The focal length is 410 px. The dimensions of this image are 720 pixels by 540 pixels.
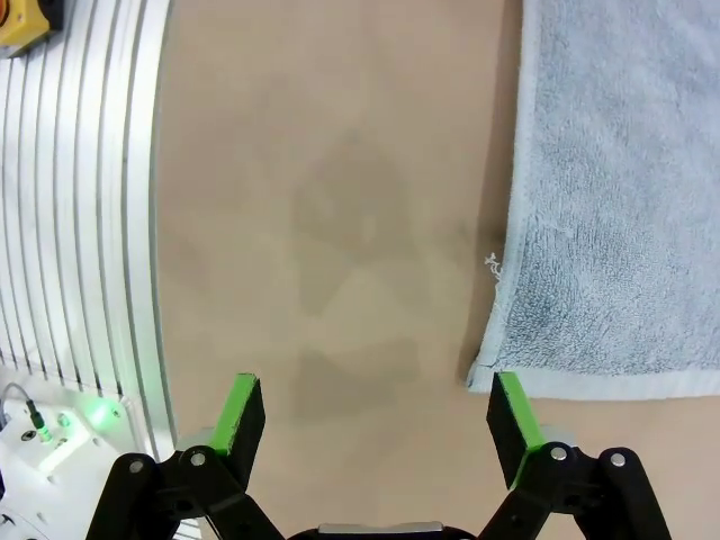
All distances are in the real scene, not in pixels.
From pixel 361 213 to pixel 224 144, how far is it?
0.06 m

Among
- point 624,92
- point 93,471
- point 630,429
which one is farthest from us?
point 93,471

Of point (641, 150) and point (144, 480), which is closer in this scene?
point (144, 480)

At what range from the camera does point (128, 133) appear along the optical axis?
289 millimetres

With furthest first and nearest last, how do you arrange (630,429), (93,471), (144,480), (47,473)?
(93,471)
(47,473)
(630,429)
(144,480)

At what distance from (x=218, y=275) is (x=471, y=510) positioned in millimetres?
191

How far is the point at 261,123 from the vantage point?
153mm

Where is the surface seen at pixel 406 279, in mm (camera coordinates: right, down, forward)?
(19, 1, 169)

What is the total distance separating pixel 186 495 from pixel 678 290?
22.4cm

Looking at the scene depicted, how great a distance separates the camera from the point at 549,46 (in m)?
0.14

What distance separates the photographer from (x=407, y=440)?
0.19m

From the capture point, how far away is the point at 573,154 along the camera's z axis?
0.15m

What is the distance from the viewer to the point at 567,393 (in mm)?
181

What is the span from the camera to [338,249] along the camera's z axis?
16.6 cm

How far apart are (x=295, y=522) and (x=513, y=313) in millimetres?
177

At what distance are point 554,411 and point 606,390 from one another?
31 millimetres

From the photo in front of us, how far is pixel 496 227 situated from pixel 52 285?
0.41 metres

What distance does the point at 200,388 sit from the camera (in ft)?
0.62

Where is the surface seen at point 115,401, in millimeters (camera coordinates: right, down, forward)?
(-252, 127, 350)

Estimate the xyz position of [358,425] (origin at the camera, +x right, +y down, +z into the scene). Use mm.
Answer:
(-2, 73, 190)

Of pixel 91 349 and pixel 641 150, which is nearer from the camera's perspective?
pixel 641 150

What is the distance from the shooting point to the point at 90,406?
0.35m

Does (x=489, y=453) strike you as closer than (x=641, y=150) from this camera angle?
No
